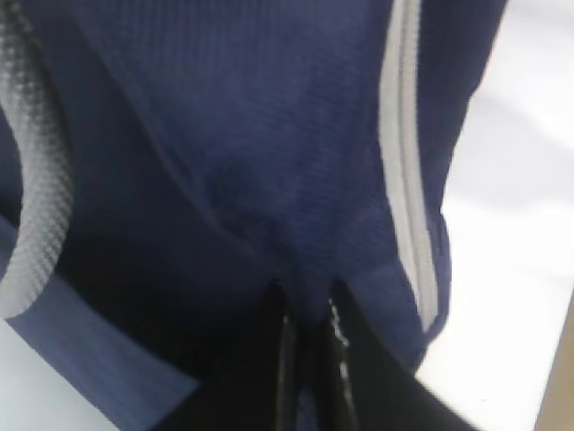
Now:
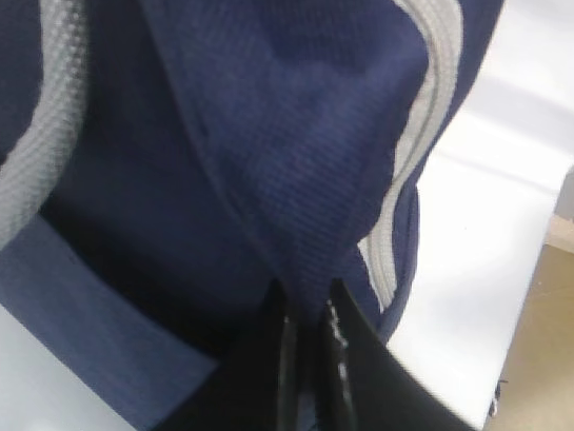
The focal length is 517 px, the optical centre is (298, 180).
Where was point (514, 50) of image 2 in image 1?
[535, 100]
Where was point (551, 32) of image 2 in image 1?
[571, 82]
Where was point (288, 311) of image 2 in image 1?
on the gripper
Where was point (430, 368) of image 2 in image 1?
out of view
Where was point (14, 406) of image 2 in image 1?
out of view
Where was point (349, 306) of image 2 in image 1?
on the gripper
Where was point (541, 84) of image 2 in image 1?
[563, 136]
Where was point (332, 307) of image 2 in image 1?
on the gripper
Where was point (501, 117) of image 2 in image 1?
[524, 170]
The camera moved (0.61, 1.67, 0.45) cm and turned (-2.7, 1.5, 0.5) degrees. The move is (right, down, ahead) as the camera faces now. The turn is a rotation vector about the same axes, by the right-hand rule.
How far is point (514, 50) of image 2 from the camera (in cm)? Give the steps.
In image 1: (535, 100)
Lens distortion: small
With the camera's turn undone = (535, 100) rotated by (2.7, -1.5, -0.5) degrees = (520, 74)
Parallax in y = 74 - 50 = 24 px
Pixels from centre = 74 - 180 = -106 px
Depth = (focal length * move down - pixels from centre * move ahead) / parallax = (517 * 1.67 - (-106) * 0.45) / 24 = (863.39 - (-47.7)) / 24 = 911.09 / 24 = 38.0 cm
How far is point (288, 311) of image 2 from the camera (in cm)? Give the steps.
In image 1: it moves with the camera, so can't triangulate
Depth by eye ≈ 9.9 cm
